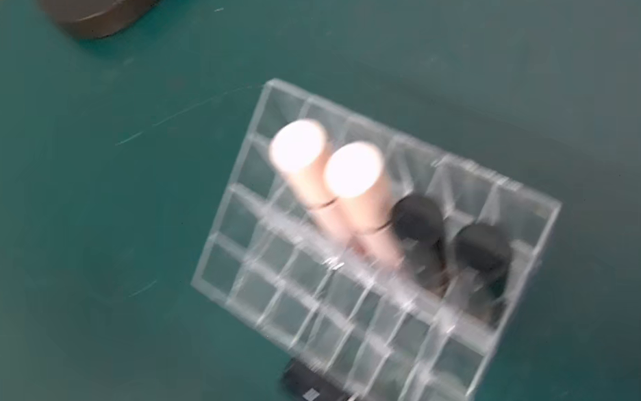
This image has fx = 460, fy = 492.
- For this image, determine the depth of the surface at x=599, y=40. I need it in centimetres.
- Around 27.7 cm.
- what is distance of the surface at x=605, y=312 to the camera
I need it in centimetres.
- It's about 21.1 cm away.
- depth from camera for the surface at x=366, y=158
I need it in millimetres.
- Roughly 154 mm.
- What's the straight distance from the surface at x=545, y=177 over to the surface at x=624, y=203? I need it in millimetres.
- The distance is about 42 mm.
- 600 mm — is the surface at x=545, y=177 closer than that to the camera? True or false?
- true
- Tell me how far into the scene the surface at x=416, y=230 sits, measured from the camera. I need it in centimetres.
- The depth is 15.4 cm.
